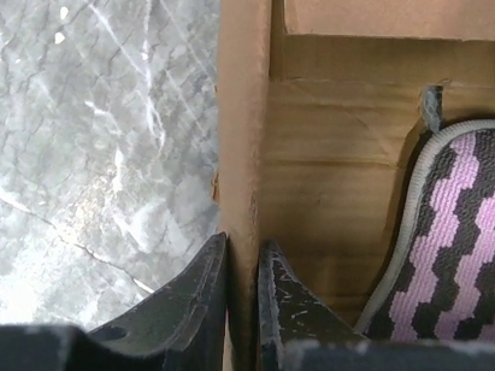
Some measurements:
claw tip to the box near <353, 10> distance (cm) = 7.6
